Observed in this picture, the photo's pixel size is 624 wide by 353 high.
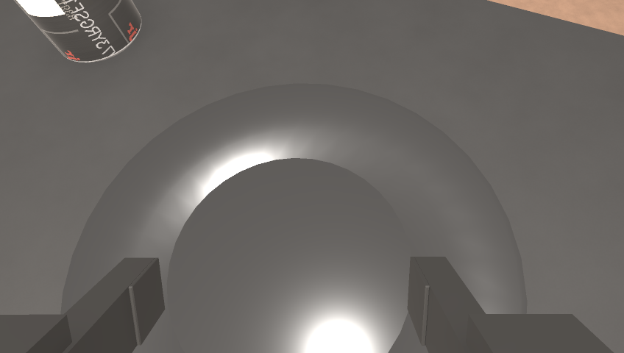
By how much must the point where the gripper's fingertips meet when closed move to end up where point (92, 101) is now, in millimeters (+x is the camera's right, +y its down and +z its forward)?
(-165, -88, 191)

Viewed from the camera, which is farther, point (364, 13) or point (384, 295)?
point (364, 13)

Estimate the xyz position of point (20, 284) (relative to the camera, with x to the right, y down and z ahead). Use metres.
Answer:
(-0.177, 0.066, 0.230)

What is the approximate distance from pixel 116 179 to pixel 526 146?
26.1 centimetres

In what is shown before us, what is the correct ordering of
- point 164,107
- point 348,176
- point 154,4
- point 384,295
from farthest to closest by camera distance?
1. point 154,4
2. point 164,107
3. point 348,176
4. point 384,295

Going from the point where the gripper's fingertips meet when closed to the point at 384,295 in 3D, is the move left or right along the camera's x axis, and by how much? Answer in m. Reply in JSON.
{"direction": "right", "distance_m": 0.047}

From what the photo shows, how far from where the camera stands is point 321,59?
11.60 inches

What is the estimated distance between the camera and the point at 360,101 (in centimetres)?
25.1

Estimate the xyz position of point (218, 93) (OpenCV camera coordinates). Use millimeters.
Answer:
(-72, -64, 289)

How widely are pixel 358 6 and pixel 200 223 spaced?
8.74 inches

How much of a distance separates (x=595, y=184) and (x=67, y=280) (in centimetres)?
30.9

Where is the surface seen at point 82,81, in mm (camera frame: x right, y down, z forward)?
(-187, -78, 309)

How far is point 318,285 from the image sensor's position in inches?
8.22

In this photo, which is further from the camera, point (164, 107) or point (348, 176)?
point (164, 107)

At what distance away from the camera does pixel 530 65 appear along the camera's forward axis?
0.272 meters

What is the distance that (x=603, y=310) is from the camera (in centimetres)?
19.3

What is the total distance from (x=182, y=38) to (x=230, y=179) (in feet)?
0.500

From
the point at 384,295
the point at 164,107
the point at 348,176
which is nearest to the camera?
the point at 384,295

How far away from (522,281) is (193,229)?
0.184 meters

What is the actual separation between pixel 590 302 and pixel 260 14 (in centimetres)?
30.8

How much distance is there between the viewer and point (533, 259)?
20.8cm

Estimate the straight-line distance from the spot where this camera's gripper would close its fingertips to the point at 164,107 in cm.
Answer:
22.5

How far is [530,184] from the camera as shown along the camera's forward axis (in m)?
0.229

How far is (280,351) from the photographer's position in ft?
0.640

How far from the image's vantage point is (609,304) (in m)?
0.194

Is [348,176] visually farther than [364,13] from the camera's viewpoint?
No
